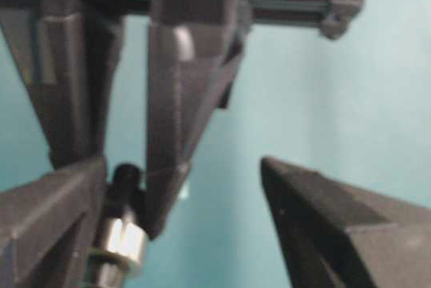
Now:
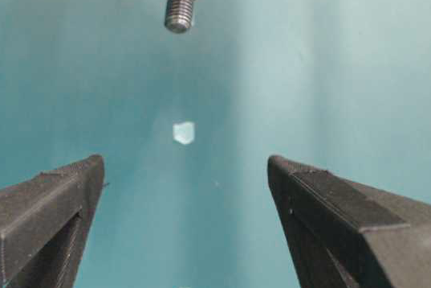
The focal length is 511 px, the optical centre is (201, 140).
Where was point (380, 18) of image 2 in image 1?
[388, 191]
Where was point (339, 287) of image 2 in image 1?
on the gripper
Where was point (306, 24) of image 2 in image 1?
hidden
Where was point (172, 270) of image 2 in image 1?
out of view
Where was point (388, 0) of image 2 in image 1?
[397, 167]
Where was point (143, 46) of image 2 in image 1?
hidden
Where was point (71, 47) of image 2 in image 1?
hidden
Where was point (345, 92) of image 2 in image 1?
hidden
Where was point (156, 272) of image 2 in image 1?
out of view
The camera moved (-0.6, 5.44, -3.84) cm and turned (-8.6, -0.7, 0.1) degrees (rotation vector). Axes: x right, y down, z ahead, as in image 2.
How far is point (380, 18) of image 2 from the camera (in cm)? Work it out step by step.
In image 1: (388, 191)
Lens distortion: small
Corrected for the turn = (388, 191) rotated by (8.6, 0.7, -0.1) degrees = (394, 114)
Parallax in y = 114 − 18 = 96 px
Pixels from centre = 114 − 140 = -26 px
Depth = (focal length × move down − pixels from centre × move ahead) / parallax = (511 × 5.44 − (-26) × (-3.84)) / 96 = (2779.84 − 99.84) / 96 = 2680 / 96 = 27.9 cm
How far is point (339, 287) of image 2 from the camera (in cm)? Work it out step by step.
In image 1: it moves with the camera, so can't triangulate
Estimated depth ≈ 11.0 cm
